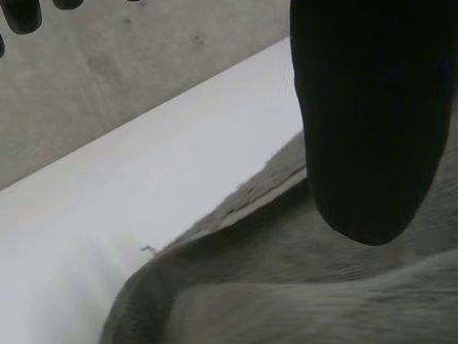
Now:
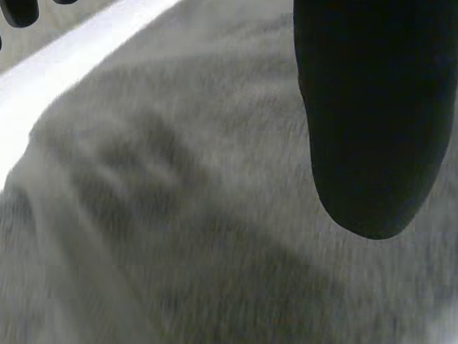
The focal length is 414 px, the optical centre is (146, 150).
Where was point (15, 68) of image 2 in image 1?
[55, 165]
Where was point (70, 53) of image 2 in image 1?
[117, 157]
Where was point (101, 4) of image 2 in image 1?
[147, 106]
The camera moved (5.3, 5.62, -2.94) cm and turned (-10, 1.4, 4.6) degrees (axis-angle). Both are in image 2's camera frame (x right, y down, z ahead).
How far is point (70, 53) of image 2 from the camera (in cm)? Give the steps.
In image 1: (117, 157)
Lens distortion: small
Corrected for the turn = (117, 157) rotated by (10, -1.4, -4.6) degrees = (104, 87)
Disparity in x = 104 − 70 = 34 px
Pixels from centre = 104 − 146 = -42 px
Depth = (focal length × move right − pixels from centre × move ahead) ÷ disparity = (414 × 5.3 − (-42) × (-2.94)) ÷ 34 = (2194.2 − 123.48) ÷ 34 = 2070.72 ÷ 34 = 60.9 cm
